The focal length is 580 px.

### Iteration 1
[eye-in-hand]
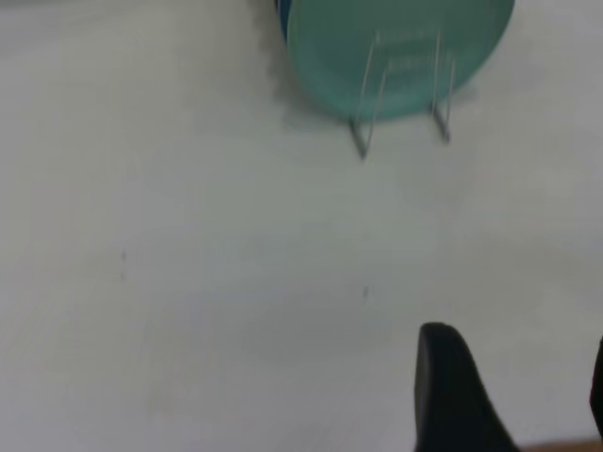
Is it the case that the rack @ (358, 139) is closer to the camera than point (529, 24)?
Yes.
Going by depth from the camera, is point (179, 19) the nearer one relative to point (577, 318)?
No.
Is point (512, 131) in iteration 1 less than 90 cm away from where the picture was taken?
Yes.

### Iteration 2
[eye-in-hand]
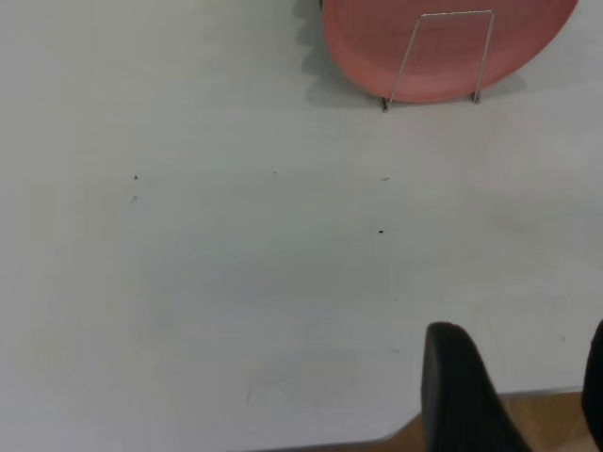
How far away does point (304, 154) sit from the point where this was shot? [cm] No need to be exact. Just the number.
45
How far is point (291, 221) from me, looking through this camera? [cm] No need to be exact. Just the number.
42
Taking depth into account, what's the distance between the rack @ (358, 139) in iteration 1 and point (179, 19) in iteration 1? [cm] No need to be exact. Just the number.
23
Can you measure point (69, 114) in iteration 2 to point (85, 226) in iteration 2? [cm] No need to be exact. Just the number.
11
